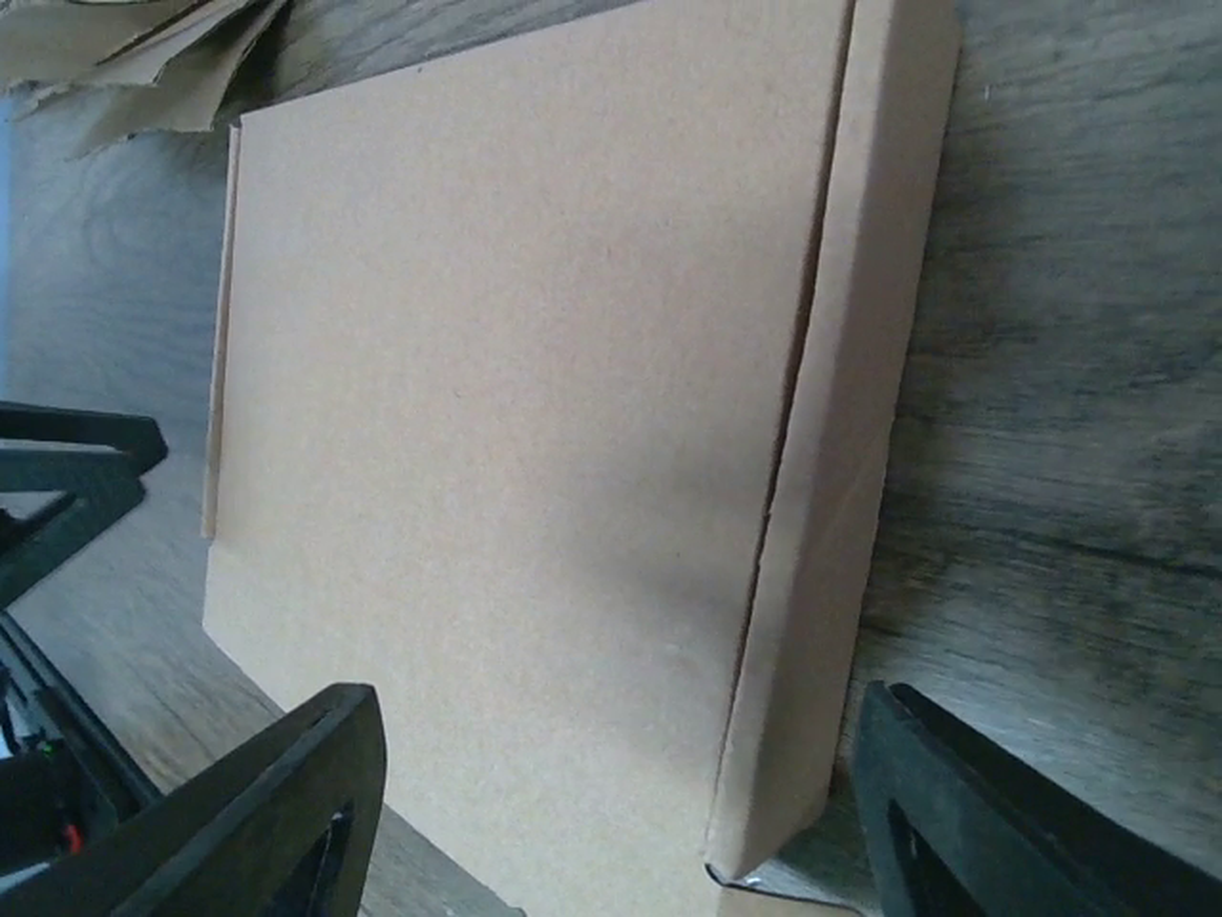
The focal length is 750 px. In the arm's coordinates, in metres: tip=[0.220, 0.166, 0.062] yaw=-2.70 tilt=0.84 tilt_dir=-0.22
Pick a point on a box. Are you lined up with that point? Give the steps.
Box: at (569, 285)
Where the gripper would land if lowered vertically: (706, 695)
Gap right in the image ≈ -0.026 m
Gap up in the image ≈ 0.066 m
Image right, in the arm's axes = (cos(yaw), sin(yaw)) = (cos(-2.70), sin(-2.70)) = (-0.904, -0.427)
Image up, in the arm's axes = (-sin(yaw), cos(yaw)) = (0.427, -0.904)
Move = gap right · image right + gap up · image up = -0.026 · (-0.904, -0.427) + 0.066 · (0.427, -0.904) = (0.052, -0.049) m
Target = tip + move = (0.220, 0.166) + (0.052, -0.049) = (0.272, 0.117) m
Distance to move = √(0.052² + (-0.049)²) = 0.071 m
Lined up (within 0.02 m)? 0.071 ≥ 0.02, so no
